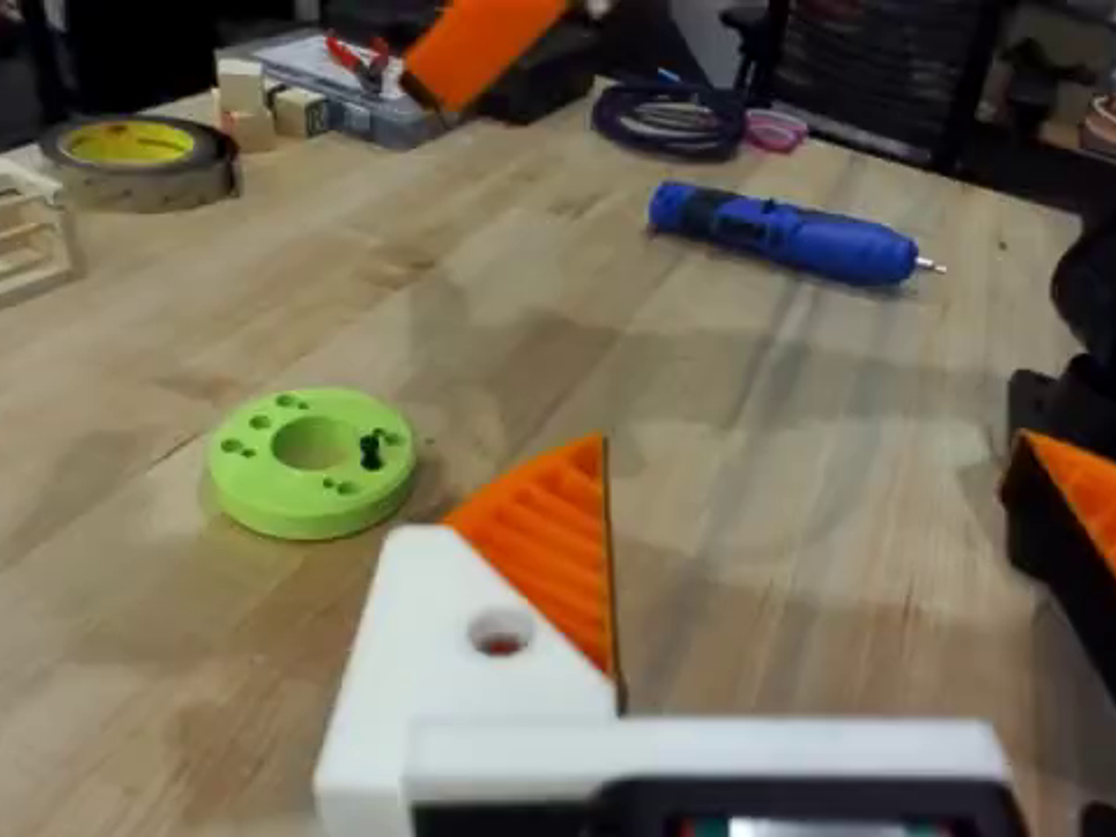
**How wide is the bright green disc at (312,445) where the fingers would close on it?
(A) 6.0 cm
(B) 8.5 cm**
(B)

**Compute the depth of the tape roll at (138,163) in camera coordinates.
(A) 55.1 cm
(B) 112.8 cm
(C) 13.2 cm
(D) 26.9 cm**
(A)

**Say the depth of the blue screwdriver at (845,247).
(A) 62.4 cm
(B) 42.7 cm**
(A)

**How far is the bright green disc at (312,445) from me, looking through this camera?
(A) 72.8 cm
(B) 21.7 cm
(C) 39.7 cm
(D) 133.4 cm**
(C)

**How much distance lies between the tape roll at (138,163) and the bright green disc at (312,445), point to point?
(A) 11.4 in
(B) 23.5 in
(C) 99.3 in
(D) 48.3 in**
(A)

